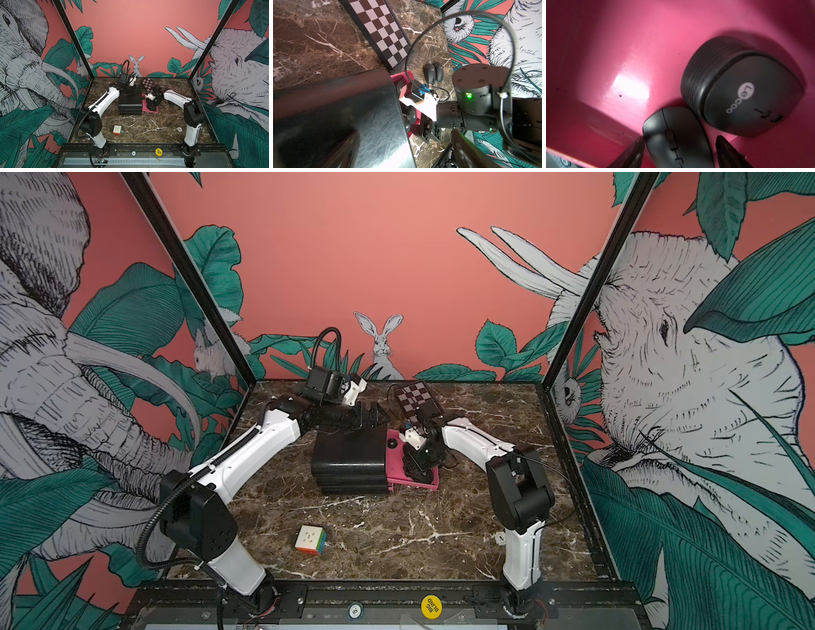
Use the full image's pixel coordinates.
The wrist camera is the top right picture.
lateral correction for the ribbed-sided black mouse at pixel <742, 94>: Right.
